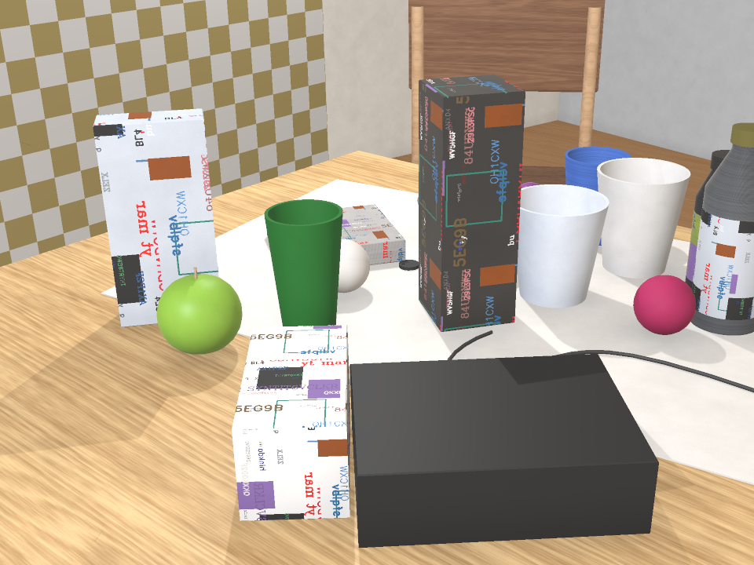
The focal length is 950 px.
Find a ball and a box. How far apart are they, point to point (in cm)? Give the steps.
Ball: pixel (664, 304), depth ~ 80.0 cm
Box: pixel (294, 424), depth ~ 58.1 cm
Gap in the image plane ~ 30.1 cm
Depth gap = 80.0 - 58.1 = 21.9 cm
Total distance = sqrt(gap in the image plane**2 + depth gap**2) = sqrt(30.1**2 + 21.9**2) = 37.2 cm
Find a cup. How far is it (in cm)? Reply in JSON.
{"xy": [640, 213], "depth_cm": 90.5}
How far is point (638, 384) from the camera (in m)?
0.75
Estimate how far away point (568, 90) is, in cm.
210.0
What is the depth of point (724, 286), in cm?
81.1
